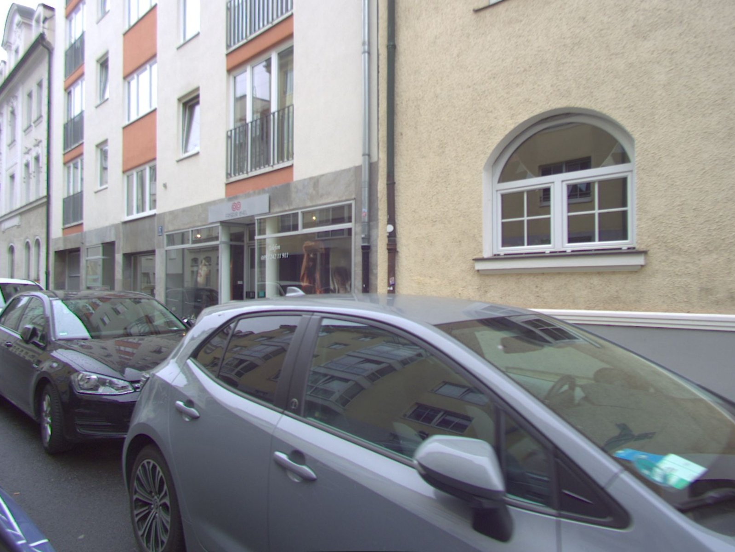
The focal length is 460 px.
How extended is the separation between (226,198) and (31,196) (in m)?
16.9

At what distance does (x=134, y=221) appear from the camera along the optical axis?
1277 centimetres

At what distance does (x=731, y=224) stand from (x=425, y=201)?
3.37 metres

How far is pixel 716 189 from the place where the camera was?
4.25 meters

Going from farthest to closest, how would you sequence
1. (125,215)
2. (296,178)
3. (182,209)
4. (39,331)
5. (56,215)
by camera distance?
(56,215) > (125,215) > (182,209) > (296,178) > (39,331)

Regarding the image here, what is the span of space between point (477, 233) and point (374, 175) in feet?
6.58

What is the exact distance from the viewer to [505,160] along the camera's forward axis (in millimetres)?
5877

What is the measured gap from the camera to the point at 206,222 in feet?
33.5

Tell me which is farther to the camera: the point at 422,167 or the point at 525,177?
the point at 422,167

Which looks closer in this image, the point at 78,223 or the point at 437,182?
the point at 437,182

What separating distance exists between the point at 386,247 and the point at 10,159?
82.0 ft

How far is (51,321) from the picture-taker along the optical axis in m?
5.53

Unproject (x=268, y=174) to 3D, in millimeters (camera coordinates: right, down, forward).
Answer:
(-1906, -1894, 8807)

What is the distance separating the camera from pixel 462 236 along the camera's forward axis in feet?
19.5

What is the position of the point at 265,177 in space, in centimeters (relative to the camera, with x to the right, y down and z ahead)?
(-195, -184, 880)

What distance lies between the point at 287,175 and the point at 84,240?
10.9 meters

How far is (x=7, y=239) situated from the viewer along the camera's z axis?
23148mm

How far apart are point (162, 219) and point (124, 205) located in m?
2.80

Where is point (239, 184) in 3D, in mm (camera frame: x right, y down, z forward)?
(-2627, -1833, 9394)

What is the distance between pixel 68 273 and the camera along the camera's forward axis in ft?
59.4

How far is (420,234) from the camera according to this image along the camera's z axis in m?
6.40

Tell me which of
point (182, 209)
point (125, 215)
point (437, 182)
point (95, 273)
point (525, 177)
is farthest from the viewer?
point (95, 273)

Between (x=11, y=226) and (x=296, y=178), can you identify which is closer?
(x=296, y=178)
